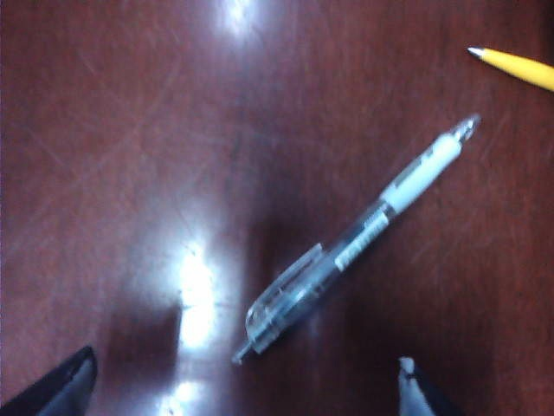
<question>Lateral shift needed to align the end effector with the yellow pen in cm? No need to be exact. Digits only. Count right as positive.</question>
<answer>12</answer>
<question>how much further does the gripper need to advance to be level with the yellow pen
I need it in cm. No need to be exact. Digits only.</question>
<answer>12</answer>
